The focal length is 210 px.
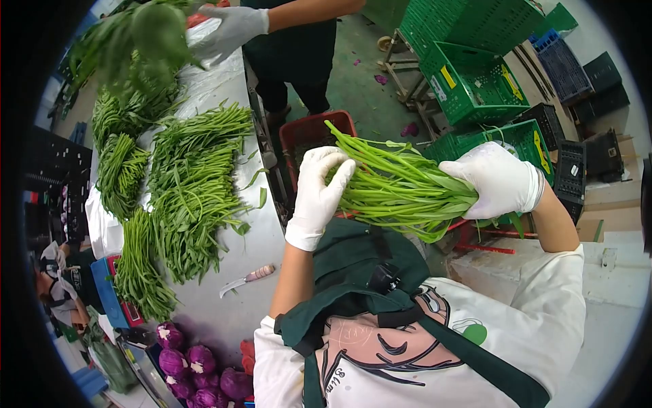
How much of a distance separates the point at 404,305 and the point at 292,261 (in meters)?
0.164

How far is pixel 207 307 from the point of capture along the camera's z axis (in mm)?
521

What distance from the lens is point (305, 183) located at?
0.276m

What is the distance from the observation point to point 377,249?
1.481 feet

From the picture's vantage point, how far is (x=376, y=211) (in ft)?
0.923

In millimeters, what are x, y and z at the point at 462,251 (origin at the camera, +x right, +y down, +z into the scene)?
(899, 325, 1330)

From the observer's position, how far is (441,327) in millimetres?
191

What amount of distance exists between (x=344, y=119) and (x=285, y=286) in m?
1.042

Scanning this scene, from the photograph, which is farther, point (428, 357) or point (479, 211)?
point (479, 211)

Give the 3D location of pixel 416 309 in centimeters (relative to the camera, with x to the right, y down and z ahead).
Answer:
(9.0, 12.1, 21.6)

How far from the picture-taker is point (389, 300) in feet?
0.688

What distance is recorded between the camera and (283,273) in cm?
29.7

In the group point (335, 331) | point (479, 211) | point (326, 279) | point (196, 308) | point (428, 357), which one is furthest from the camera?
point (196, 308)

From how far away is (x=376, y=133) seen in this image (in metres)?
1.408

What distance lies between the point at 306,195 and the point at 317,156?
0.205ft

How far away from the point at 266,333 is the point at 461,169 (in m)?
0.374

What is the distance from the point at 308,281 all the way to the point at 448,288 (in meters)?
0.218

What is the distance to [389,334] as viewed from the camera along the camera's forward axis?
206mm

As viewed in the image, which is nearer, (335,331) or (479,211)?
(479,211)

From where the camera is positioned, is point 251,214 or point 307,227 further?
point 251,214

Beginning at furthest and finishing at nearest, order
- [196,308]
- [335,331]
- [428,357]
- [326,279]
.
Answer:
[196,308], [326,279], [335,331], [428,357]

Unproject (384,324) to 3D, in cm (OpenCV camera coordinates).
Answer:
(5.3, 14.3, 22.3)

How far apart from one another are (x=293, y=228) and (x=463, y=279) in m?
1.393
